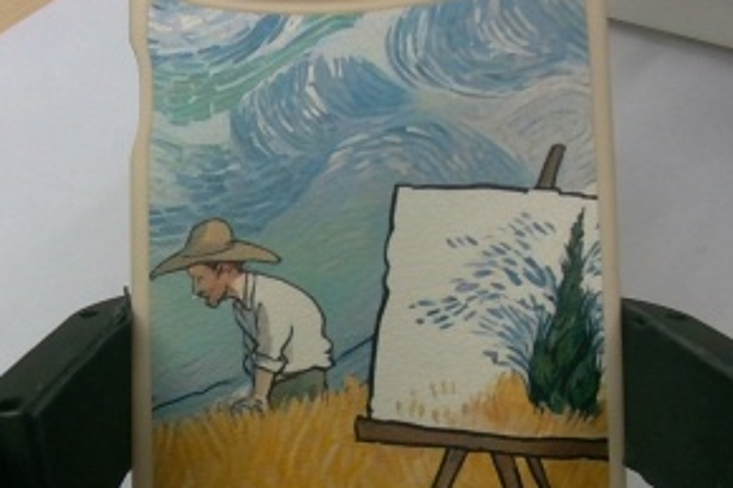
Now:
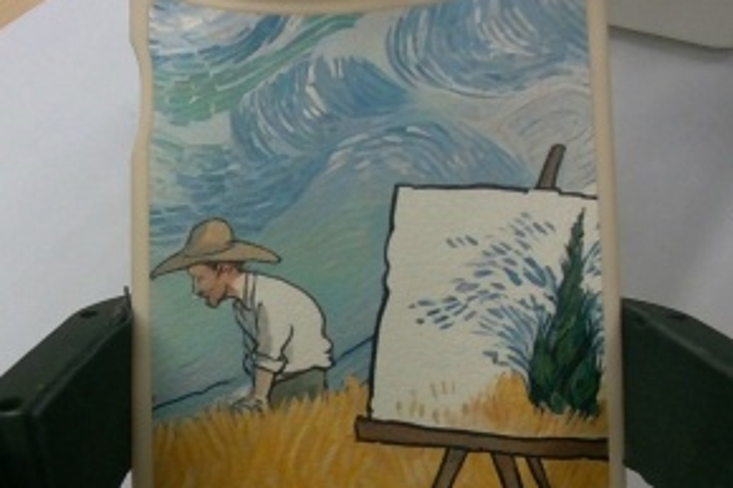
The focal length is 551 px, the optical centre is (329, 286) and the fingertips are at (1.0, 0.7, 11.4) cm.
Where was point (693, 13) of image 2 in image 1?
out of view
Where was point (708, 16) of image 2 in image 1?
out of view
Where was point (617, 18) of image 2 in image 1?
[653, 22]
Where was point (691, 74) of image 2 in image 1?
[731, 81]
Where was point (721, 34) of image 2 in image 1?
out of view
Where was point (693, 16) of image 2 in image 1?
out of view
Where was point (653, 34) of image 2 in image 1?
[694, 39]
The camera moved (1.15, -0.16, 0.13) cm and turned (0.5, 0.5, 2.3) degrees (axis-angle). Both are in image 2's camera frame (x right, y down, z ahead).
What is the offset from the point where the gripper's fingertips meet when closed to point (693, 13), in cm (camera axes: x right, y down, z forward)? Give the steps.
In image 1: out of view, so can't triangulate
Estimated depth: about 22.7 cm
Right of the camera: about 15.2 cm
Down from the camera: about -11.4 cm
Offset = (right, down, depth) - fingertips = (15.2, -11.4, 22.7) - (1.0, 0.7, 11.4) = (14.2, -12.1, 11.3) cm
Between the fingers? no
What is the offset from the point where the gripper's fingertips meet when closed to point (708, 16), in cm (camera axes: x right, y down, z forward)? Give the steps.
In image 1: out of view, so can't triangulate
Estimated depth: about 22.5 cm
Right of the camera: about 15.7 cm
Down from the camera: about -11.2 cm
Offset = (right, down, depth) - fingertips = (15.7, -11.2, 22.5) - (1.0, 0.7, 11.4) = (14.7, -11.9, 11.1) cm
Between the fingers? no
